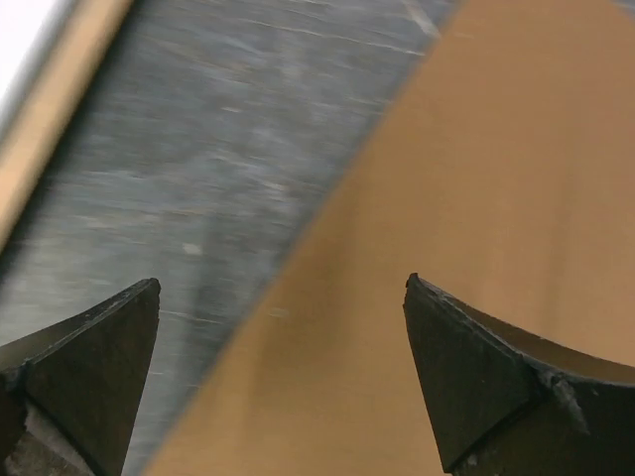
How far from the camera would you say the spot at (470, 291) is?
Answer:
The camera sees the spot at (470, 291) at a depth of 9.8 inches.
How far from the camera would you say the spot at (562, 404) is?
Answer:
The camera sees the spot at (562, 404) at a depth of 2.7 inches.
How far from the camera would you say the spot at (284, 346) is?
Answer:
The camera sees the spot at (284, 346) at a depth of 8.5 inches.
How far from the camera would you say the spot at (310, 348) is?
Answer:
The camera sees the spot at (310, 348) at a depth of 8.6 inches.
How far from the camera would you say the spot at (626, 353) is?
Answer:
The camera sees the spot at (626, 353) at a depth of 10.9 inches.
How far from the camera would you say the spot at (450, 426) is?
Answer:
The camera sees the spot at (450, 426) at a depth of 4.3 inches.
